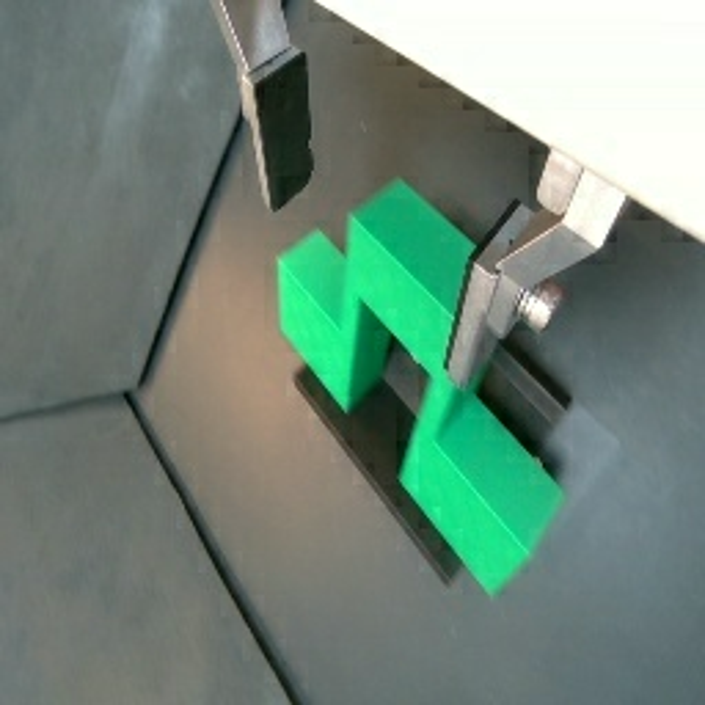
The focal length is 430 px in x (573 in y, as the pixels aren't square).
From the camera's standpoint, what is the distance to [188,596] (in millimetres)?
320

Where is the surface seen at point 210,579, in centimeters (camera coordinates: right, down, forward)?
(-10.2, 13.0, 32.6)

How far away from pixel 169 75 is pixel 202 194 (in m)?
0.064

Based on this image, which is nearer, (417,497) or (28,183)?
(417,497)

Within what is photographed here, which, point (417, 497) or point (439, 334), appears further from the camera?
point (417, 497)

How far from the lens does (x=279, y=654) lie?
30.7 centimetres

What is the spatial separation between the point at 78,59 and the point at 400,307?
0.280 m

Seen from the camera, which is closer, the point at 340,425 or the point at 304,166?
the point at 304,166

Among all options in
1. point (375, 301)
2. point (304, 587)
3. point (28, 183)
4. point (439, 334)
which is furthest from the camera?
point (28, 183)

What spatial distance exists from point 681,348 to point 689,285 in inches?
0.84

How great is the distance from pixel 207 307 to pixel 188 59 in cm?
13.5

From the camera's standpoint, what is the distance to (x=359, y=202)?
10.78 inches

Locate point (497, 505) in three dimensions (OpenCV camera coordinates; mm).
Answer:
(63, 47, 177)

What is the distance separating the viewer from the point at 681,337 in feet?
0.626

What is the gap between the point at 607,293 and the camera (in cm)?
20.5

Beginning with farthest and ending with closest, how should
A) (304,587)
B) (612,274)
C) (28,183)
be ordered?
(28,183) > (304,587) > (612,274)

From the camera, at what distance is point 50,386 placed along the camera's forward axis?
1.214ft

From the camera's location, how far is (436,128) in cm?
24.8

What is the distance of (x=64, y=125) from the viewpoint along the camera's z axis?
0.308 metres

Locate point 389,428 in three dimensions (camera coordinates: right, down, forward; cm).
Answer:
(2.5, 3.2, 24.2)

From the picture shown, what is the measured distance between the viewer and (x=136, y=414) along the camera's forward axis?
0.390m

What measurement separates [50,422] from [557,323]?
15.98 inches

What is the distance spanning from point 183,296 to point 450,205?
0.228m
